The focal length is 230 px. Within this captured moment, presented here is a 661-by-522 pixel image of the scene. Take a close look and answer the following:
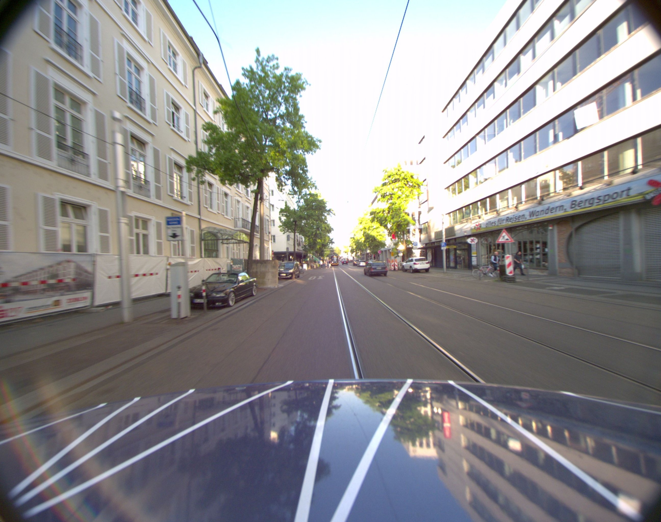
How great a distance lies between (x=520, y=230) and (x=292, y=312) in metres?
21.8

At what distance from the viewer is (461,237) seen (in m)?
25.4

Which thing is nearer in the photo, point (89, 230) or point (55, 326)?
point (55, 326)

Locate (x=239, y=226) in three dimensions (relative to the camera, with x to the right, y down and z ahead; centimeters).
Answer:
(-937, -371, 2346)

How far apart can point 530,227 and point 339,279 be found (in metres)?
15.7

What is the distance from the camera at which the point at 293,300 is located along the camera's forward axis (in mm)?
10354

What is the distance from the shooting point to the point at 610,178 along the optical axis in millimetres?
10298

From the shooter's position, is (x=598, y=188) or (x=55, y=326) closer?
(x=55, y=326)

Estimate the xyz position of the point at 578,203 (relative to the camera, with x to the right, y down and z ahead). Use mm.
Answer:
(13567, -3302, 12747)

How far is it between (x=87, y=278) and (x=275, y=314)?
21.2 feet

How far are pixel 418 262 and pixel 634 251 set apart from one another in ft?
49.2

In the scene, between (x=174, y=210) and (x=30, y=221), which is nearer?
(x=30, y=221)

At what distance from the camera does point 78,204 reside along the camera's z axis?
8.44 metres

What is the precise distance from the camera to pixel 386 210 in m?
32.7

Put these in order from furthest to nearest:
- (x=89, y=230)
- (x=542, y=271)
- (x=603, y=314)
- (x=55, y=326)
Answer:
(x=542, y=271) > (x=89, y=230) > (x=55, y=326) > (x=603, y=314)

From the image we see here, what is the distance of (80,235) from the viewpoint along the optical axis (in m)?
8.72

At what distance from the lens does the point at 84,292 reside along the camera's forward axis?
7.75 meters

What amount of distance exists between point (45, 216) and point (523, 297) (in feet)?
55.9

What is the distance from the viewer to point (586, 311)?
266 inches

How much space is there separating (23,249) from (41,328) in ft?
8.13

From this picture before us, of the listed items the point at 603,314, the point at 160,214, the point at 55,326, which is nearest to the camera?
the point at 603,314

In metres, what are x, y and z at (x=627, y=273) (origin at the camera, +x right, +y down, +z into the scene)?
(14.27, 0.47, 11.20)

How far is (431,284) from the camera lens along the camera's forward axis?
46.3ft
